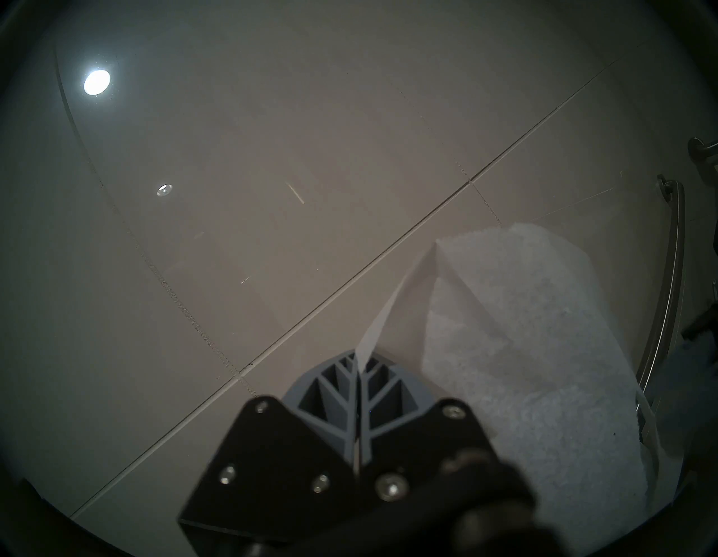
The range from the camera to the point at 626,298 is 37.7 cm.
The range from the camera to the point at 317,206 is 23.4 cm.
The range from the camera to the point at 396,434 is 6.7 cm.
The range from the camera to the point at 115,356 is 17.0 cm.
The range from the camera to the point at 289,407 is 8.2 cm.
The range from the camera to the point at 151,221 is 19.1 cm.
